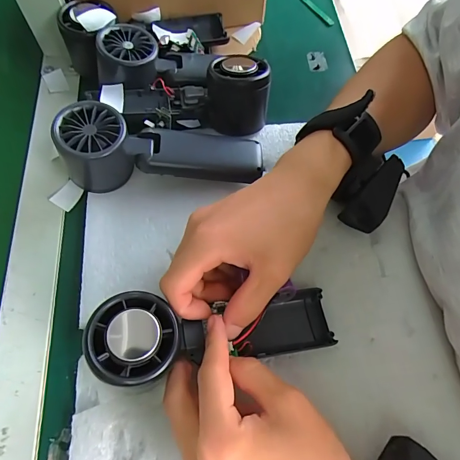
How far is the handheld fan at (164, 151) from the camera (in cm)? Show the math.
Opposite edges: (51, 123), (262, 176)
Physical size ≈ 18.4 cm
Size in pixels = sqrt((262 - 51)^2 + (176 - 123)^2) = 218 px
Focal length ≈ 360 px
Distance = focal length * physical size / size in pixels = 360 * 18.4 / 218 = 30.4 cm
